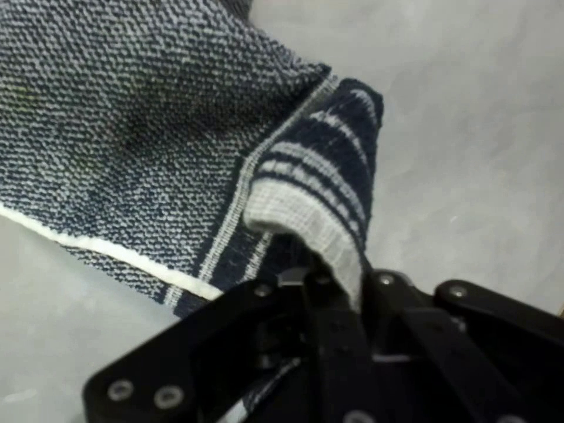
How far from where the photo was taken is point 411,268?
0.43 m

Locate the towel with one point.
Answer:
(101,134)

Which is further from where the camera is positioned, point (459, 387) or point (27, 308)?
point (27, 308)

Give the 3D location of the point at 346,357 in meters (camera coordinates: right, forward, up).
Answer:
(0.013, 0.089, -0.030)

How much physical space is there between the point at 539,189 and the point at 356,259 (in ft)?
1.31

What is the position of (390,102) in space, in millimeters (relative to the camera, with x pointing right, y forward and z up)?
(86, 348, 86)

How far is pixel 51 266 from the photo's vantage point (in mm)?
285

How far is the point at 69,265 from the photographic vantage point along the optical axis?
0.29 m

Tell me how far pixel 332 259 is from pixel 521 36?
1.112ft

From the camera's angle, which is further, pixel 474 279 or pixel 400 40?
pixel 474 279

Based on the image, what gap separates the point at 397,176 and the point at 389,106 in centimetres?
6.2

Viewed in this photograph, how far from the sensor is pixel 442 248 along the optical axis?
1.421 feet

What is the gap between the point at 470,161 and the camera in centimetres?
40.6

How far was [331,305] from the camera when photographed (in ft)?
0.37

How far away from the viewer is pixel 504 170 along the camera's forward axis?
0.43 metres

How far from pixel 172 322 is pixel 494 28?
351 mm

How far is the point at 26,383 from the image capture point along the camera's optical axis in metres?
0.31

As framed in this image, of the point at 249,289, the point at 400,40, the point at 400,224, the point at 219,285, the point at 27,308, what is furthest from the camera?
the point at 400,224
